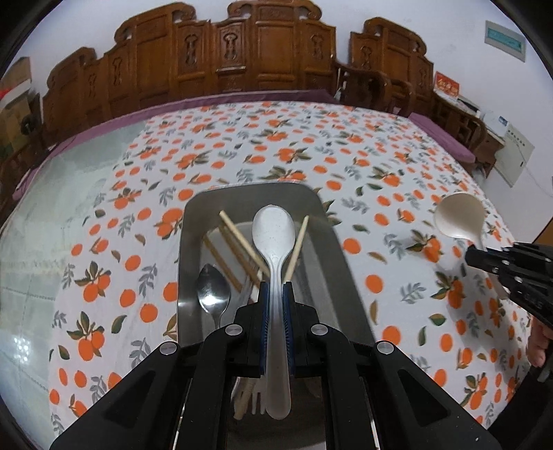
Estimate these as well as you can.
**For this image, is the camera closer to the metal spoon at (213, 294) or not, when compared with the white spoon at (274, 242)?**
no

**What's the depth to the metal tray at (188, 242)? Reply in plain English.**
The depth is 17.0 cm.

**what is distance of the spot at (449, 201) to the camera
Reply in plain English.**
Maybe 14.1 cm.

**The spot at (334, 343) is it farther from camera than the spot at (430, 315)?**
no

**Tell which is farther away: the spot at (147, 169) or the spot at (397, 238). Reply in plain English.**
The spot at (147, 169) sits farther back.

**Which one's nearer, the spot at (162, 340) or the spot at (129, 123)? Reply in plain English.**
The spot at (162, 340) is closer to the camera.

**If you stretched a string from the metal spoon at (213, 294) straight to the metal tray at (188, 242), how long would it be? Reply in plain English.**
Around 4.9 cm.

